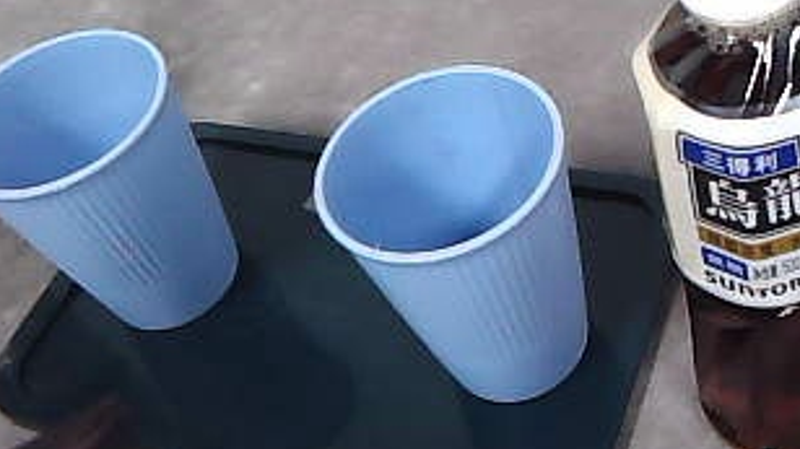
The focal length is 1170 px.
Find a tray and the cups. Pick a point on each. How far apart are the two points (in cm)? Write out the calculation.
Tray: pixel (333, 442), depth ≈ 43.4 cm
Cups: pixel (94, 172), depth ≈ 40.6 cm
Difference in the image plane ≈ 12.7 cm
Depth difference = 43.4 − 40.6 = 2.8 cm
Distance = √(difference in the image plane² + depth difference²) = √(12.7² + 2.8²) = 13.0 cm
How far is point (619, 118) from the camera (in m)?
0.518
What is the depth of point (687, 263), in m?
0.331
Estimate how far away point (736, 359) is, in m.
0.357
